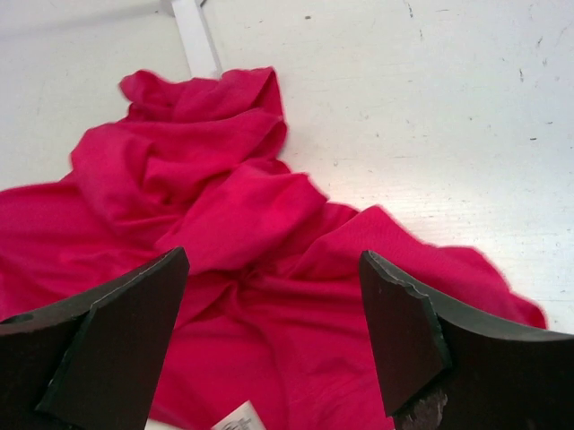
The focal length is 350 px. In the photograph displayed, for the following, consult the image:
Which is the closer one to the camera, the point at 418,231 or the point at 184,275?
the point at 184,275

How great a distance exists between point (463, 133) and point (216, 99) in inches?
8.86

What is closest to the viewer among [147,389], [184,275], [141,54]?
[147,389]

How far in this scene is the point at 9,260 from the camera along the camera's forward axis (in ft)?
1.00

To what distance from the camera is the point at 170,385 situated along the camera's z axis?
0.26 meters

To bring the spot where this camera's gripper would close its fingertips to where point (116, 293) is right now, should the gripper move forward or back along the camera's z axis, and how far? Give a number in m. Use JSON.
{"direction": "back", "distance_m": 0.055}

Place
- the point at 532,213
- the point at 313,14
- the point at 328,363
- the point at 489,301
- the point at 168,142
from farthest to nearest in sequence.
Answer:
the point at 313,14, the point at 168,142, the point at 532,213, the point at 328,363, the point at 489,301

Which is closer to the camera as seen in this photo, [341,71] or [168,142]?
[168,142]

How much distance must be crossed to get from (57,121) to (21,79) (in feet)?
0.37

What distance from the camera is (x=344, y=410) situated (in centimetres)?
23.6

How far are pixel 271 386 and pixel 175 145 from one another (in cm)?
21.7

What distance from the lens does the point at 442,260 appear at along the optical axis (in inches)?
9.25

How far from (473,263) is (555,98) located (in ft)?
0.59

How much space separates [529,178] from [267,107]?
23.6cm

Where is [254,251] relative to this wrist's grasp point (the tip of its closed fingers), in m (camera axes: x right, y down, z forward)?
(-0.018, 0.006, 0.106)

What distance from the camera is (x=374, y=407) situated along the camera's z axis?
0.769 ft

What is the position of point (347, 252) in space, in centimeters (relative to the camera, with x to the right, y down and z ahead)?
(4.3, 2.3, 24.9)

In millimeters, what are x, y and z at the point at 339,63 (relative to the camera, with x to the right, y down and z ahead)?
(54, -163, 363)

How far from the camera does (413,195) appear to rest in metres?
0.29

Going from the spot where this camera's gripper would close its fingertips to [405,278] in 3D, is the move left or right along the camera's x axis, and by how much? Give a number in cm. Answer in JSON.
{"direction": "right", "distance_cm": 4.4}

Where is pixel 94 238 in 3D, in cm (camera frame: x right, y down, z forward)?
(-17.1, 1.6, 30.9)

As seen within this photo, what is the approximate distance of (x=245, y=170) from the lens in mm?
283

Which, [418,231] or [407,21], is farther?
[407,21]

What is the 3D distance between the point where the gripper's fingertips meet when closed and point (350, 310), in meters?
0.13

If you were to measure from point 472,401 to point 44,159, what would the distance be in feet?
1.54

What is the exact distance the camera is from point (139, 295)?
4.02 inches

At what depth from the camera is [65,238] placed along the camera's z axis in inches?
12.17
